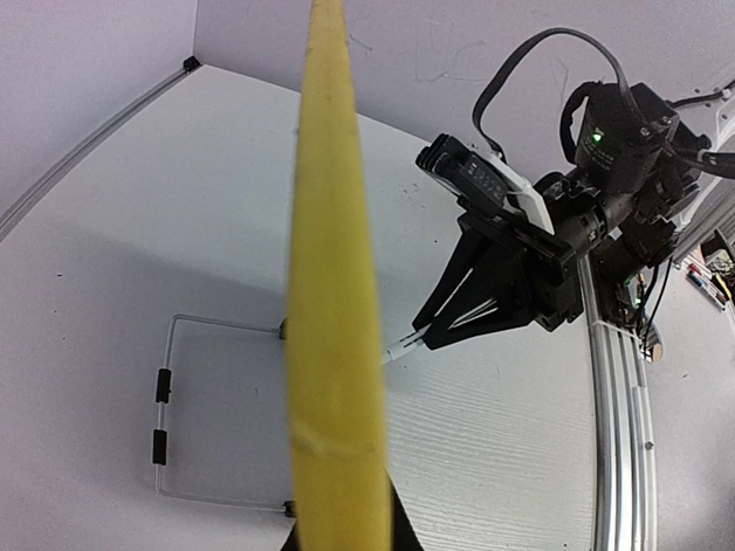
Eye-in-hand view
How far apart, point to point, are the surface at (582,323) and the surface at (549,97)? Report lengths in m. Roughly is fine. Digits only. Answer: 0.36
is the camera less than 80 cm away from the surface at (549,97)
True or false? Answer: True
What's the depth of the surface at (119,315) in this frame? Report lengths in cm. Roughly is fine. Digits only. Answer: 31
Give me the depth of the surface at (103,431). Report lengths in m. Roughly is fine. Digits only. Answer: 0.25
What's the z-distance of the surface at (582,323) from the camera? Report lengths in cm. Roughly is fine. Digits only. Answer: 49
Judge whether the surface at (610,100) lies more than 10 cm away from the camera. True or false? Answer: True
